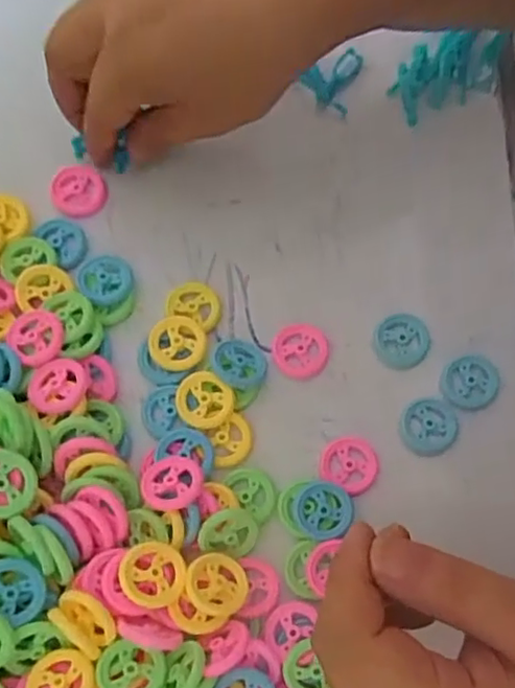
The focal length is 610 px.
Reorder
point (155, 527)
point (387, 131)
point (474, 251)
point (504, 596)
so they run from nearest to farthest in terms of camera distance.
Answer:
1. point (504, 596)
2. point (155, 527)
3. point (474, 251)
4. point (387, 131)

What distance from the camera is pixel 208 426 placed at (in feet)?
1.029

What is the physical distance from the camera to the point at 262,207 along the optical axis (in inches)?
14.78

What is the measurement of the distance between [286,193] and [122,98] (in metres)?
0.100

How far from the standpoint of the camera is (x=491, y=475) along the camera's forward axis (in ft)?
1.014

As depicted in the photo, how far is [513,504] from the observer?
300mm

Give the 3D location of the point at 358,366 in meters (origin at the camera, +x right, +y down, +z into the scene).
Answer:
(0.054, 0.014, 0.330)

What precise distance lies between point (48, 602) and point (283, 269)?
0.695ft

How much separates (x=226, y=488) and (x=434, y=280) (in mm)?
162

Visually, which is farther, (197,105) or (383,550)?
(197,105)

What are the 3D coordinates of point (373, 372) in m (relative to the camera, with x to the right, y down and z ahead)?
(0.062, 0.017, 0.330)

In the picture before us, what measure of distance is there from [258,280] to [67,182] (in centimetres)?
12.1

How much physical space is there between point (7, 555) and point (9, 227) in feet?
0.604

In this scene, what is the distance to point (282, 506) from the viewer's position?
0.295 meters

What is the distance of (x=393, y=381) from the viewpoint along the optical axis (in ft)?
1.078

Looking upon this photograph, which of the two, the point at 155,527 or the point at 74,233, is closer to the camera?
the point at 155,527

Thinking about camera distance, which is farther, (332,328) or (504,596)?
(332,328)

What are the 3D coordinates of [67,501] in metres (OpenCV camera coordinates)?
(-0.088, 0.074, 0.281)

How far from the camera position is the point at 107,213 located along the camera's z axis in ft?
1.224

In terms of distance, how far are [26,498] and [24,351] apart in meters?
0.081

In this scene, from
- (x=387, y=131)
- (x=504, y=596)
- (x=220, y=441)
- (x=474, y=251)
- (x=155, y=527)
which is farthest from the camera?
(x=387, y=131)

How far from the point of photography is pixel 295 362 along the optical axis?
331 mm

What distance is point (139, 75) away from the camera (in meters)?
0.313
